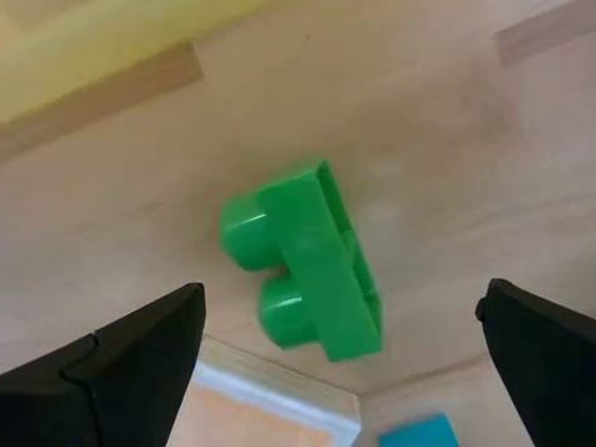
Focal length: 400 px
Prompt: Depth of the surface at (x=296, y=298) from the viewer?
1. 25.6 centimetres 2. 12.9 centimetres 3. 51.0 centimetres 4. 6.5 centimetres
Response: 2

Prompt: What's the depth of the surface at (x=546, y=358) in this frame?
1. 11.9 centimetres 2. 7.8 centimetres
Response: 2

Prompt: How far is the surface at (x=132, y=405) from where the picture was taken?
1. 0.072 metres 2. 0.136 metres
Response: 1

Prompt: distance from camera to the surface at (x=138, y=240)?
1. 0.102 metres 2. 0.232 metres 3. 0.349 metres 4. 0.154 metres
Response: 4

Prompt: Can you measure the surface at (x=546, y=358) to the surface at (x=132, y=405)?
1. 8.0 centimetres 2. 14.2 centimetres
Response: 1

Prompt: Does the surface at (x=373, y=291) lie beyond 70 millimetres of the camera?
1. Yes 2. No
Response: 1

